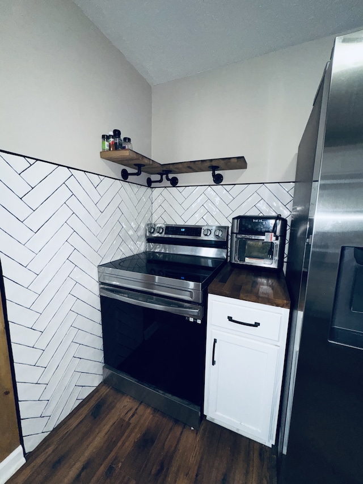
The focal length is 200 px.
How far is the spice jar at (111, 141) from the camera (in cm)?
142.5
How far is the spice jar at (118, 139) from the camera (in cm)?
143.1
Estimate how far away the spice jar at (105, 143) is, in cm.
141.2
